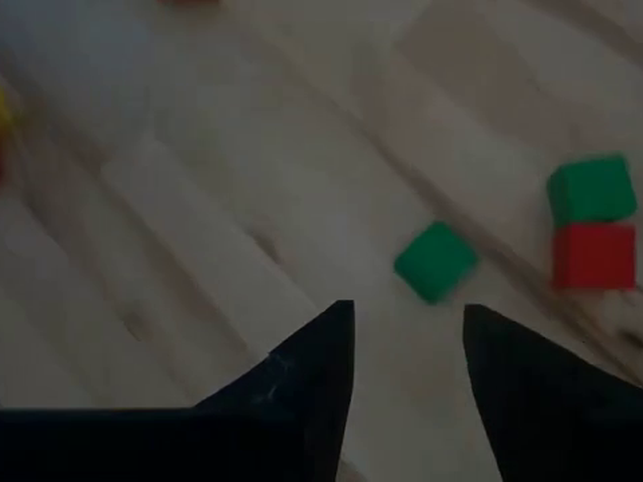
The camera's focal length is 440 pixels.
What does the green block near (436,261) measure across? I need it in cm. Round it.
4 cm
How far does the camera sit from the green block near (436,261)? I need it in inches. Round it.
9 in
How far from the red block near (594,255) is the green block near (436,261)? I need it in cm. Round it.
7 cm
